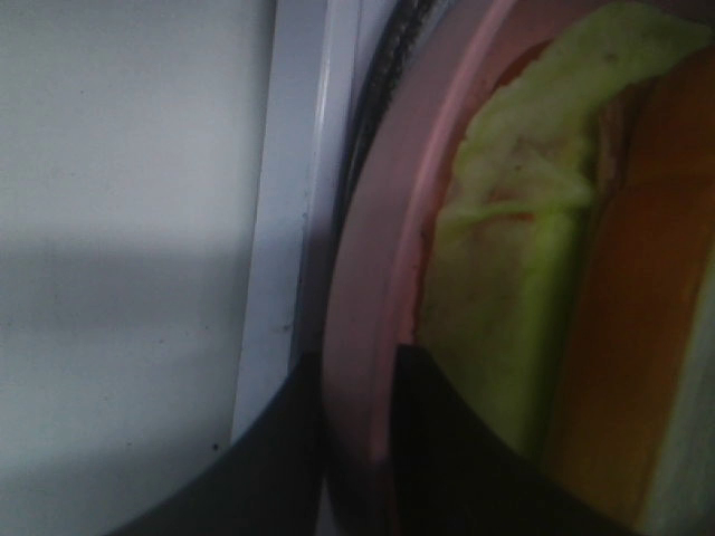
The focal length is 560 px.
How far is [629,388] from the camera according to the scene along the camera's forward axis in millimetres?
105

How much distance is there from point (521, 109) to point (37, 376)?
0.134 m

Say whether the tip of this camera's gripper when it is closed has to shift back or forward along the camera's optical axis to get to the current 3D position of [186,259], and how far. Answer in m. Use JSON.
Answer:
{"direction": "forward", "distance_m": 0.039}

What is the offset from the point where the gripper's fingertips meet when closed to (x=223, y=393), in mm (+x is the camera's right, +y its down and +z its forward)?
(-41, 13, 50)

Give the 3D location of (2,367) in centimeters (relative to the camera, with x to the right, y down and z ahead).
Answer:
(-8.7, 3.0, 13.9)

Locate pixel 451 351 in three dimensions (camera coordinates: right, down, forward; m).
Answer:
(0.020, 0.022, 0.119)

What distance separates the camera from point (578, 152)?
0.120 metres

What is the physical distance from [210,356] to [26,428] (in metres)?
0.049

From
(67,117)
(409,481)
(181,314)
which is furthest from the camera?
(181,314)

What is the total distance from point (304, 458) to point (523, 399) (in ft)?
0.178

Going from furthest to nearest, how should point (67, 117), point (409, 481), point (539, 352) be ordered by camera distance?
1. point (67, 117)
2. point (539, 352)
3. point (409, 481)

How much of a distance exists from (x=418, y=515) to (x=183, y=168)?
111 mm

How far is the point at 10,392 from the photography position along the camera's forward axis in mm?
140

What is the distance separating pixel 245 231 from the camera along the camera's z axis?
169 mm

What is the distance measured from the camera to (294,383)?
99 millimetres

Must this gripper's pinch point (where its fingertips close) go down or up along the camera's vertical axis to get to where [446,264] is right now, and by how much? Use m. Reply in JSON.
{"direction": "up", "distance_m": 0.027}

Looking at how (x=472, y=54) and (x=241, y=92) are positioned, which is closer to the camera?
(x=472, y=54)

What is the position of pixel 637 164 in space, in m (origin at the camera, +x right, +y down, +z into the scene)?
(0.058, -0.017, 0.116)

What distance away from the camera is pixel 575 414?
0.110 m

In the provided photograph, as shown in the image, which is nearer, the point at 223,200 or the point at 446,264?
the point at 446,264

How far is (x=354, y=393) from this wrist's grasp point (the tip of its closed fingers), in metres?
0.029

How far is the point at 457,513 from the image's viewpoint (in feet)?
0.208

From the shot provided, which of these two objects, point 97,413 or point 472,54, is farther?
point 97,413

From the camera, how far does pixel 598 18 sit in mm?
125

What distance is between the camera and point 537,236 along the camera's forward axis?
0.118 metres

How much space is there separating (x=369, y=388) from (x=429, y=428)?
0.011 metres

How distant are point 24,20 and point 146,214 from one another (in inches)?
2.10
